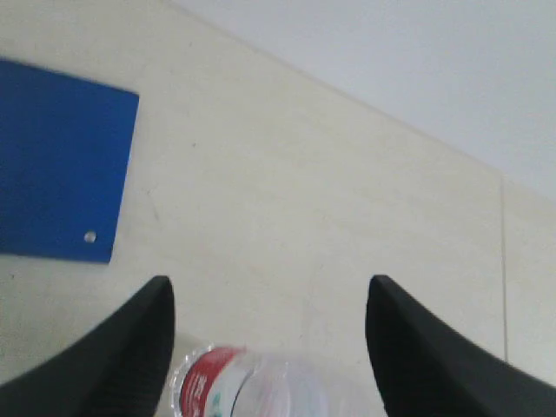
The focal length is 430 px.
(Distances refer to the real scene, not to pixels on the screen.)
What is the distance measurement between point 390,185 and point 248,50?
0.224m

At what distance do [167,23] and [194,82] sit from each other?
0.237 ft

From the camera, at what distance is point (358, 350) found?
409mm

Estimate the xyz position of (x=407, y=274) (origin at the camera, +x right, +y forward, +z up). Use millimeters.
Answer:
(142, 464, -91)

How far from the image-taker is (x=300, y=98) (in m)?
0.488

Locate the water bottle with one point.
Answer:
(248, 386)

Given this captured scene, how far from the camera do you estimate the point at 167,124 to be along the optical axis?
0.411m

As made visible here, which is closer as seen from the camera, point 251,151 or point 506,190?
point 251,151

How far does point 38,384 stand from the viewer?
0.224 ft

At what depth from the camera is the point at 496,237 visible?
53.9cm

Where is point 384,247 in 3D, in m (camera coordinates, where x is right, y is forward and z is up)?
(0.117, 0.464, -0.062)

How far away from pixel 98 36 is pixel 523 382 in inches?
17.34

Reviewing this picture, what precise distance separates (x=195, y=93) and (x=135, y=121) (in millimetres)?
70

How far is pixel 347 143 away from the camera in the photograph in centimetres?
49.4

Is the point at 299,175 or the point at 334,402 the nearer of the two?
the point at 334,402

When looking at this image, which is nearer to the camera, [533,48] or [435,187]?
[533,48]

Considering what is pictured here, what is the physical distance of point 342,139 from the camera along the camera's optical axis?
49.3cm

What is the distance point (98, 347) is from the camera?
0.081m
